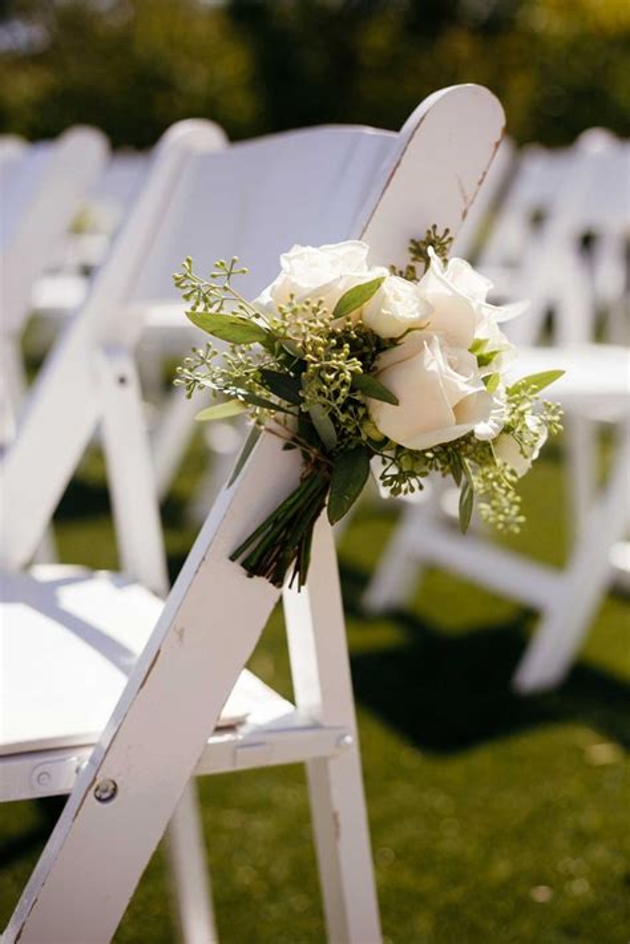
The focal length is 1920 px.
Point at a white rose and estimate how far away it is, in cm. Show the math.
Position in the image: (433, 394)
Edge pixels: (376, 369), (501, 424)
Span in the image = √((501 − 376)² + (424 − 369)²) = 137 px
Actual span ≈ 8.1 cm
Depth = focal length × actual span / span in the image = 1920 × 8.1 / 137 = 113.5 cm
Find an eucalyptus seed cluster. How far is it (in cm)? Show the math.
Position in the image: (423, 252)
Edge pixels: (400, 276), (449, 230)
Span in the image = √((449 − 400)² + (276 − 230)²) = 67 px
Actual span ≈ 4.3 cm
Depth = focal length × actual span / span in the image = 1920 × 4.3 / 67 = 123.2 cm
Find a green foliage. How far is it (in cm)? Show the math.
Position in the image: (347, 481)
Edge pixels: (331, 523), (360, 446)
Span in the image = √((360 − 331)² + (523 − 446)²) = 82 px
Actual span ≈ 5.0 cm
Depth = focal length × actual span / span in the image = 1920 × 5.0 / 82 = 117.1 cm
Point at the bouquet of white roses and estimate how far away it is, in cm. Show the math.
Position in the image: (368, 384)
Edge pixels: (188, 315), (554, 432)
Span in the image = √((554 − 188)² + (432 − 315)²) = 384 px
Actual span ≈ 23.4 cm
Depth = focal length × actual span / span in the image = 1920 × 23.4 / 384 = 117.0 cm
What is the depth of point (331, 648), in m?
1.296
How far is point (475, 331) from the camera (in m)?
1.179
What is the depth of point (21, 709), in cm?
128.1
